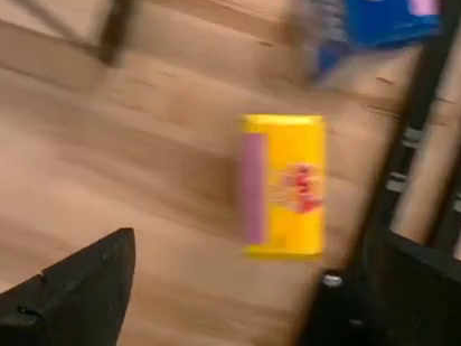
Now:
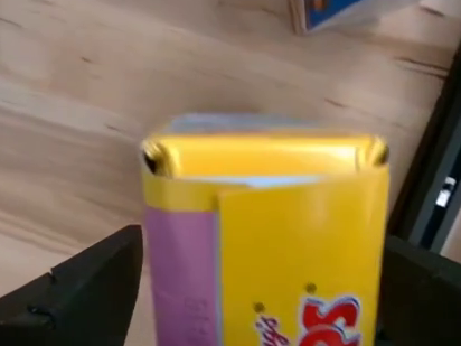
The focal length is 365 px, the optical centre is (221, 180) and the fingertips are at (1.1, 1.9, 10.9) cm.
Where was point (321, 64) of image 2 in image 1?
[321, 109]
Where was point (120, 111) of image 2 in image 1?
[203, 132]
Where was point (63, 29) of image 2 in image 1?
[177, 88]
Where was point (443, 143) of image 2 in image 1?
[394, 153]
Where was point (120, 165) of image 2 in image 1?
[201, 164]
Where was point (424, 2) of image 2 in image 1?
[380, 75]
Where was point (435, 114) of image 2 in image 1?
[391, 138]
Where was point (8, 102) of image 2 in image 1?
[143, 127]
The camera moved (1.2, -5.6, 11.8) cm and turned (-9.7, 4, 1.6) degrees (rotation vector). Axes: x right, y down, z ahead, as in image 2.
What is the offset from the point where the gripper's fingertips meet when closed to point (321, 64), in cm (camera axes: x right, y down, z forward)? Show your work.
Same point in image 1: (321, 109)
Lens distortion: small
Corrected for the turn = (321, 109) rotated by (9.7, -4, -1.6) degrees = (295, 41)
Parallax in x = 295 - 321 = -26 px
Pixels from centre = 295 - 221 = 74 px
Depth = (focal length * move right - pixels from centre * move ahead) / parallax = (365 * 1.2 - 74 * 11.8) / (-26) = (438 - 873.2) / (-26) = -435.2 / (-26) = 16.7 cm
Right of the camera = (x - centre x) * depth / focal length = (321 - 221) * 16.7 / 365 = 4.6 cm
Down from the camera = (y - centre y) * depth / focal length = (64 - 180) * 16.7 / 365 = -5.3 cm
Offset = (right, down, depth) - fingertips = (4.6, -5.3, 16.7) - (1.1, 1.9, 10.9) = (3.5, -7.2, 5.8) cm
Is that point where the fingertips would close? no
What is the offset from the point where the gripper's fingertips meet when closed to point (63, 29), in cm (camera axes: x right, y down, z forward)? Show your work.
Same point in image 1: (177, 88)
Lens distortion: small
Corrected for the turn = (177, 88) rotated by (9.7, -4, -1.6) degrees = (144, 19)
Parallax in x = 144 - 63 = 81 px
Pixels from centre = 144 - 221 = -77 px
Depth = (focal length * move right - pixels from centre * move ahead) / parallax = (365 * 1.2 - (-77) * 11.8) / 81 = (438 - (-908.6)) / 81 = 1346.6 / 81 = 16.6 cm
Right of the camera = (x - centre x) * depth / focal length = (63 - 221) * 16.6 / 365 = -7.2 cm
Down from the camera = (y - centre y) * depth / focal length = (29 - 180) * 16.6 / 365 = -6.9 cm
Offset = (right, down, depth) - fingertips = (-7.2, -6.9, 16.6) - (1.1, 1.9, 10.9) = (-8.3, -8.8, 5.7) cm
Is that point where the fingertips would close? no
